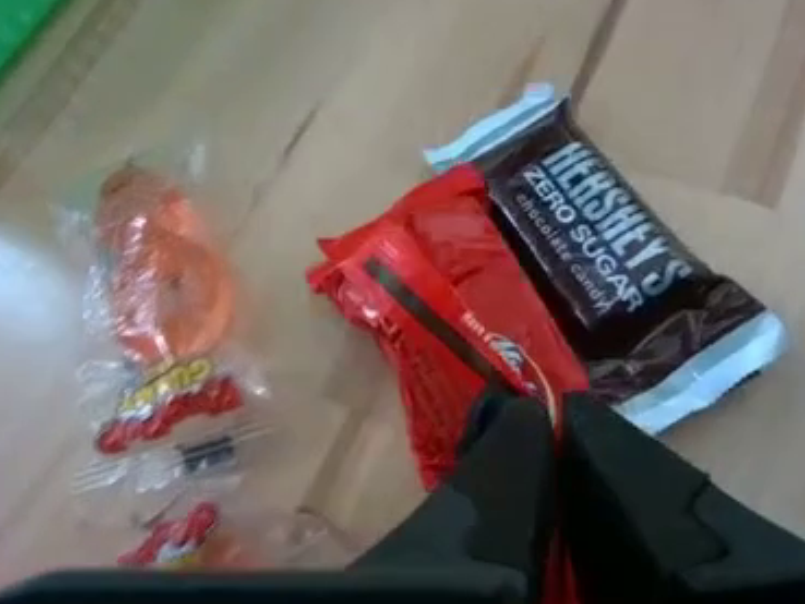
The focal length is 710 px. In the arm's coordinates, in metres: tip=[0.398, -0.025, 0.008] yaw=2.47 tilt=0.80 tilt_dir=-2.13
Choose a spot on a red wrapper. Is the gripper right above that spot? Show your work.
Red wrapper: at (424, 280)
Spot straight below the gripper: (558, 441)
Error right in the image ≈ -0.023 m
Error up in the image ≈ 0.027 m
Image right, in the arm's axes = (cos(yaw), sin(yaw)) = (cos(2.47), sin(2.47)) = (-0.783, 0.622)
Image up, in the arm's axes = (-sin(yaw), cos(yaw)) = (-0.622, -0.783)
Move = error right × image right + error up × image up = -0.023 × (-0.783, 0.622) + 0.027 × (-0.622, -0.783) = (0.001, -0.035) m
Target = tip + move = (0.398, -0.025) + (0.001, -0.035) = (0.399, -0.060) m
Length of the move = √(0.001² + (-0.035)²) = 0.035 m
Lined up (within 0.02 m)? 0.035 ≥ 0.02, so no
